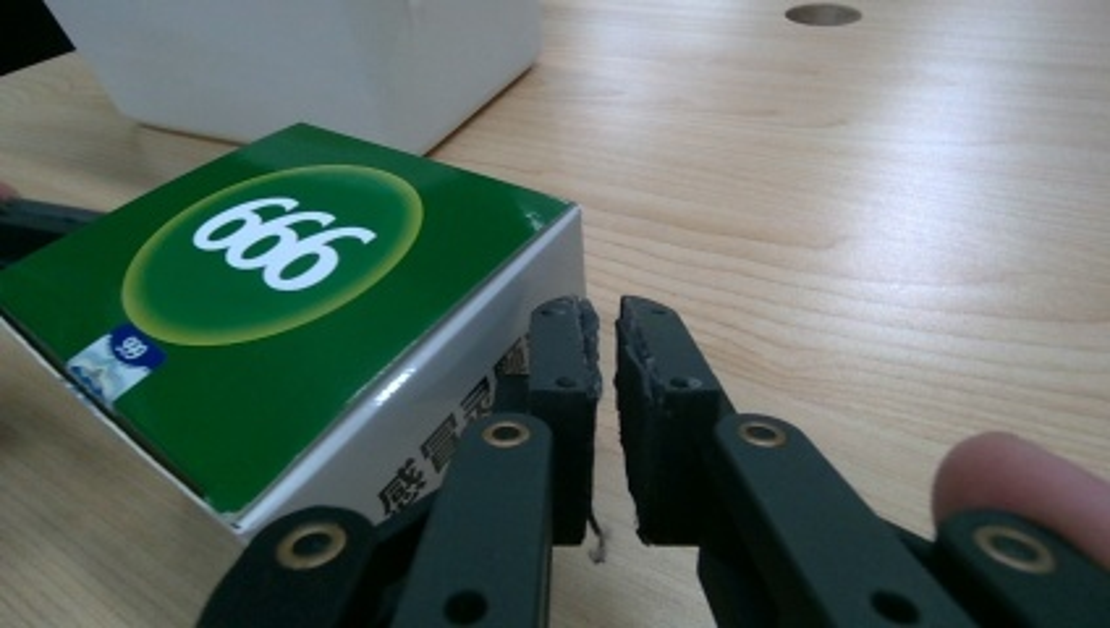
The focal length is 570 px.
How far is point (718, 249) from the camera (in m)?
0.212
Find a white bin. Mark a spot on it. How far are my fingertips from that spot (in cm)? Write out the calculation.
Where the fingertips would meet: at (598, 346), depth ≈ 11.2 cm
White bin: at (302, 51), depth ≈ 24.1 cm
Ahead = object depth - fingertip depth = 24.1 - 11.2 = 12.9 cm
Right of the fingertips ≈ -11.6 cm
Down from the fingertips ≈ -11.9 cm
Total distance = √(ahead² + right² + down²) = √(12.9² + (-11.6)² + (-11.9)²) = 21.0 cm
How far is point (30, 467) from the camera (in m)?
0.165
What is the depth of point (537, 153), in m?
0.278
